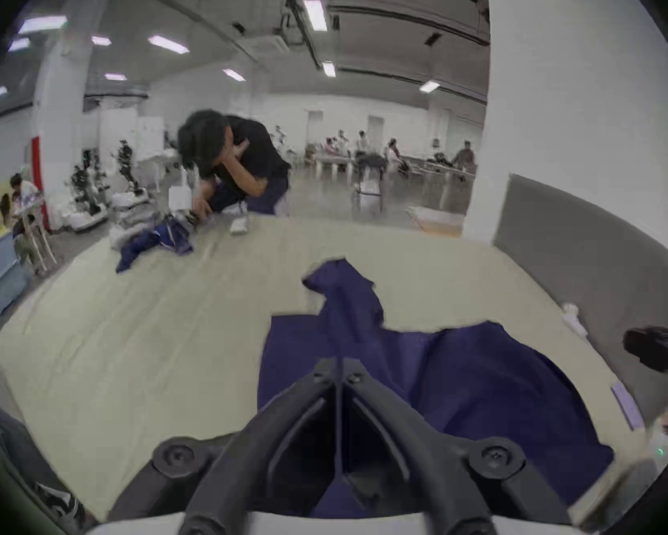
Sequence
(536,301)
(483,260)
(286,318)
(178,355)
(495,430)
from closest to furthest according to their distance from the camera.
(495,430) → (178,355) → (286,318) → (536,301) → (483,260)

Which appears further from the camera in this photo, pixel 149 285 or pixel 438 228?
pixel 438 228

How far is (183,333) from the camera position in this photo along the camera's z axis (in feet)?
1.284

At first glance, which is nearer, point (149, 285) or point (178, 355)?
point (178, 355)

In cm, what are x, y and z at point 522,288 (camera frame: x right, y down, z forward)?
(68.1, 7.5, 64.2)

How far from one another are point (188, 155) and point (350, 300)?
2.747 ft

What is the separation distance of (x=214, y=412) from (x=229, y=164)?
0.953 metres

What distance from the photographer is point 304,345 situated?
39.3cm

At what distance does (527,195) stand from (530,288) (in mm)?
423

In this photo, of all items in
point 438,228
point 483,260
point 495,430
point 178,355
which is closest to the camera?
point 495,430

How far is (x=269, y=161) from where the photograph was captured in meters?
1.049

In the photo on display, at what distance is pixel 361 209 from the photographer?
3.132 m

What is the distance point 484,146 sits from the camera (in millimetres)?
1159

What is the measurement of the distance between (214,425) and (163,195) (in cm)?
481.9

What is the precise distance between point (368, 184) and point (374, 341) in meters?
2.953

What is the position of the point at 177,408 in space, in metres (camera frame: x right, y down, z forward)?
(-0.246, 0.218, 0.258)

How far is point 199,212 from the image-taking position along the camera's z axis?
88.7 cm

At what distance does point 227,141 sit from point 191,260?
54.4 cm

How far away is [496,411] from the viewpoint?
0.266 metres

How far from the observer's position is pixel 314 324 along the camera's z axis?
440 millimetres

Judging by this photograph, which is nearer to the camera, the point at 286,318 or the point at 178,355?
the point at 178,355

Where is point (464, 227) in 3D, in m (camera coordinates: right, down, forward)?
(0.947, -0.290, 1.473)

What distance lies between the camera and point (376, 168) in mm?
2969
